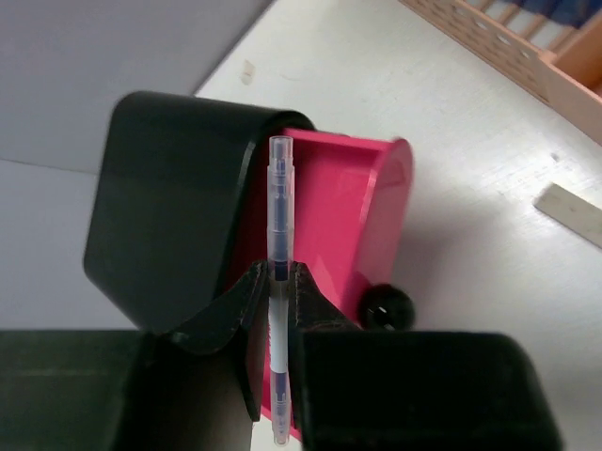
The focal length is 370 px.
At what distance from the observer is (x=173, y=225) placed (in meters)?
0.26

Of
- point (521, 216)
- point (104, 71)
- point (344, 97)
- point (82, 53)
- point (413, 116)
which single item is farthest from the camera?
point (104, 71)

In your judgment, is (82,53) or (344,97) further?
(82,53)

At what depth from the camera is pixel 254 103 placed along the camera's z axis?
477 mm

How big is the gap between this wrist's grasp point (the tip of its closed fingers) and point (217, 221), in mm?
92

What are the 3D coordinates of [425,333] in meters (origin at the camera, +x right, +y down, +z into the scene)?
(0.012, 0.010, 0.034)

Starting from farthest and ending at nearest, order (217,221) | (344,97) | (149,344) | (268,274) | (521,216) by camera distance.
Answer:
1. (344,97)
2. (521,216)
3. (217,221)
4. (268,274)
5. (149,344)

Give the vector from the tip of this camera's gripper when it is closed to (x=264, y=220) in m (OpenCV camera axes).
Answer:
(-0.013, -0.022, 0.083)

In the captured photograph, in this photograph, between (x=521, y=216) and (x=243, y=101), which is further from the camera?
(x=243, y=101)

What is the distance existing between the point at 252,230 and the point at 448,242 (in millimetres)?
180

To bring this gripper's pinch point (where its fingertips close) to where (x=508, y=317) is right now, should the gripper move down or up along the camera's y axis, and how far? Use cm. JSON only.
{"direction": "down", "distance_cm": 5.1}

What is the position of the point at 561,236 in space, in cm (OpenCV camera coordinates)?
(19.4, 0.5, 26.5)

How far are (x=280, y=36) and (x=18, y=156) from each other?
1.417 feet

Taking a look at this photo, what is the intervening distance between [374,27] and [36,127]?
1.564ft

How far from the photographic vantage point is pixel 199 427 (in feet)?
0.20

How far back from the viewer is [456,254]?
309mm

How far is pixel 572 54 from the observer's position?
203 mm

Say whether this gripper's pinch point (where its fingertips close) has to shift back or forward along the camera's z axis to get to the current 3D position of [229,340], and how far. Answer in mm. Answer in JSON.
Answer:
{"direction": "back", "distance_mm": 74}

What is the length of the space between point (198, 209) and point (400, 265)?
0.637 feet

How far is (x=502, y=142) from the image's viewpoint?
292 millimetres

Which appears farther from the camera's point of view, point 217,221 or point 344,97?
point 344,97

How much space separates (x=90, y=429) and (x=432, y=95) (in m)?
0.36

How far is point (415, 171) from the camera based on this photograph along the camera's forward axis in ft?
1.10

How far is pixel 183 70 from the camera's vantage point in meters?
0.53

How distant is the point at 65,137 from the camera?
21.81 inches

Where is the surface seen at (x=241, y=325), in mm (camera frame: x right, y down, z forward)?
(-13, 24, 90)

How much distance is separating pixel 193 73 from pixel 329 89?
24.3 centimetres
